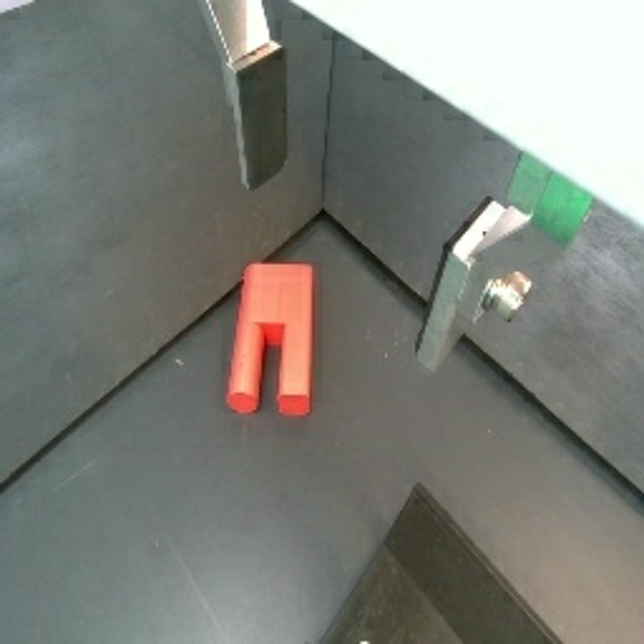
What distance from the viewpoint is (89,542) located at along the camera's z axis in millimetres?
265

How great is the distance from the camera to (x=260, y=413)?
311mm

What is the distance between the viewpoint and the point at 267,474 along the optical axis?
28.9 cm

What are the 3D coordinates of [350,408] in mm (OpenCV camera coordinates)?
(29, 50, 313)

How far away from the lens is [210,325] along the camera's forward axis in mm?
350

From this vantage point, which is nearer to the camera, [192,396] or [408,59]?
[408,59]

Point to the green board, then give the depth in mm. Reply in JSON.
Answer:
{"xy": [552, 199], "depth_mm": 90}

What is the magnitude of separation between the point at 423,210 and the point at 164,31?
0.25 metres

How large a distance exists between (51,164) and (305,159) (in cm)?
21.6

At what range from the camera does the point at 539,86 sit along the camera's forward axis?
0.06 m

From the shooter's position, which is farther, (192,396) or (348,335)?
(348,335)

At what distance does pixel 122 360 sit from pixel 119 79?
6.52 inches

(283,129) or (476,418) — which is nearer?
(283,129)

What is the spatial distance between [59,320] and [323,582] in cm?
23.6

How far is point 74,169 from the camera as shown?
0.956 feet

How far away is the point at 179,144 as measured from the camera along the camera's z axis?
329mm

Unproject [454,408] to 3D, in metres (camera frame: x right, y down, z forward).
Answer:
(0.111, 0.050, 0.314)

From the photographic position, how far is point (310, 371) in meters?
0.31
